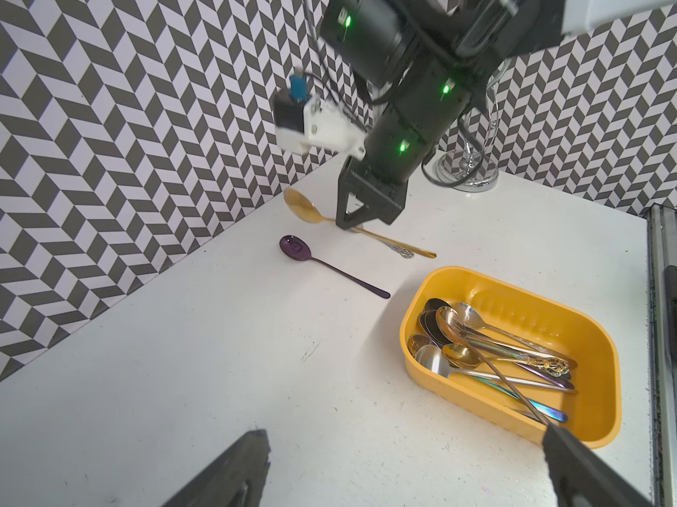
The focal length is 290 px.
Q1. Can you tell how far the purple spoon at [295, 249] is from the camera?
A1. 20.2 in.

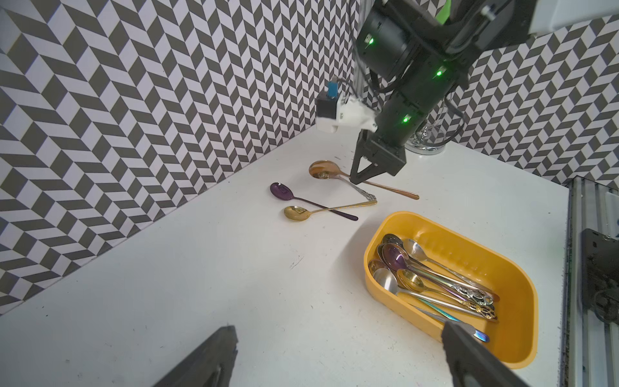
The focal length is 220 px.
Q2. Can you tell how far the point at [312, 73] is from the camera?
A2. 25.1 in.

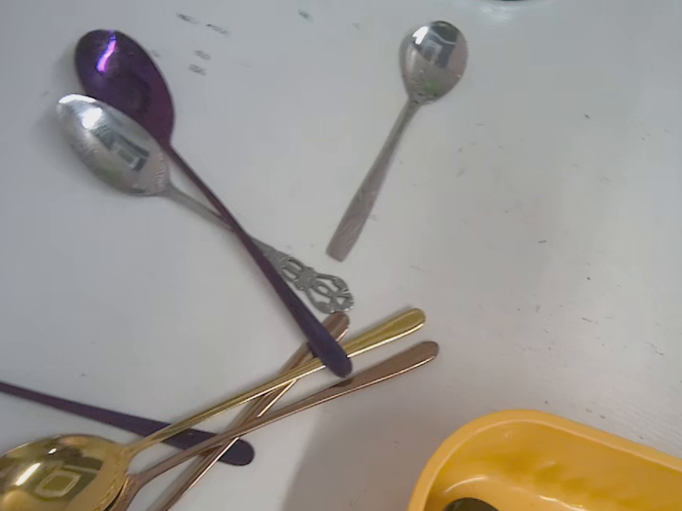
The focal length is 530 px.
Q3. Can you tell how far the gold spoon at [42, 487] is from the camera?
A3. 8.4 in.

